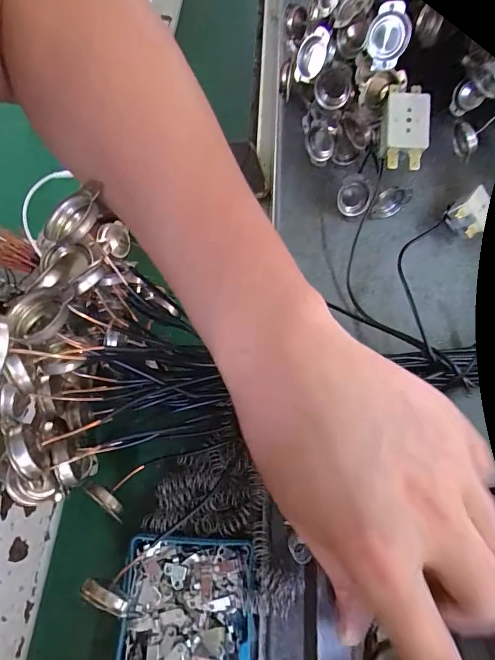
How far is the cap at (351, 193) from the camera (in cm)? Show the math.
Edges: (354, 173), (354, 218)
Physical span ~ 3.7 cm
Span in pixels = 218 - 173 = 45 px
Focal length ~ 390 px
Depth = focal length * physical span / span in pixels = 390 * 3.7 / 45 = 32.1 cm
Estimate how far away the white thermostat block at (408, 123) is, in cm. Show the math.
Edges: (415, 86), (410, 170)
Physical span ~ 6.0 cm
Span in pixels = sqrt((415 - 410)**2 + (170 - 86)**2) = 84 px
Depth = focal length * physical span / span in pixels = 390 * 6.0 / 84 = 27.9 cm
